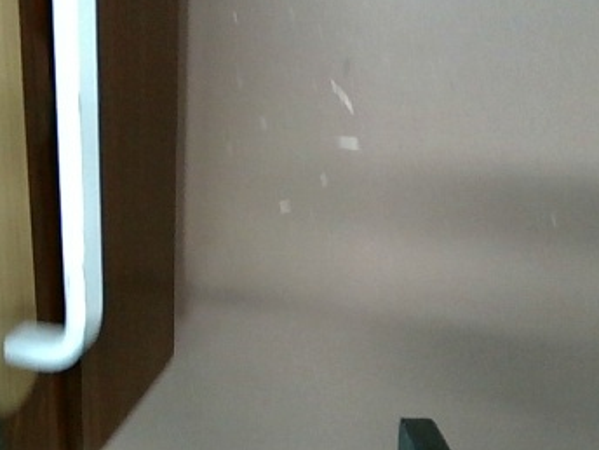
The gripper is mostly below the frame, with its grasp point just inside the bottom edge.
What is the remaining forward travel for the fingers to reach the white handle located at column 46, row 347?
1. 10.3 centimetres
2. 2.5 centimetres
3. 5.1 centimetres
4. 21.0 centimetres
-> 3.
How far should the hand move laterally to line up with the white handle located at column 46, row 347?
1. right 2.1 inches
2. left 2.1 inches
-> 2.
